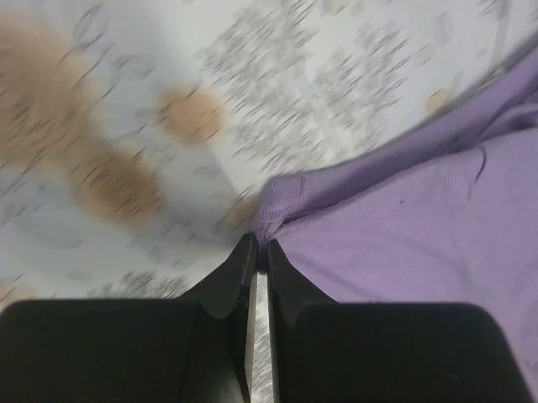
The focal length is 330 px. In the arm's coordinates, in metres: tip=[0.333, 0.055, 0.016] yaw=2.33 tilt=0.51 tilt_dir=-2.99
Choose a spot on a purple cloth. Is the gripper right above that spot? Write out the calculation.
Purple cloth: at (417, 220)
Going straight down, the gripper lands at: (258, 241)
Error right in the picture ~ 0.081 m
Error up in the picture ~ 0.003 m
Picture right, in the arm's axes = (cos(yaw), sin(yaw)) = (cos(2.33), sin(2.33)) = (-0.688, 0.725)
Picture up, in the arm's axes = (-sin(yaw), cos(yaw)) = (-0.725, -0.688)
Move = error right * picture right + error up * picture up = 0.081 * (-0.688, 0.725) + 0.003 * (-0.725, -0.688) = (-0.058, 0.057) m
Target = tip + move = (0.333, 0.055) + (-0.058, 0.057) = (0.275, 0.112) m
Length of the move = sqrt((-0.058)**2 + 0.057**2) = 0.081 m
Lined up (within 0.02 m)? 0.081 >= 0.02, so no
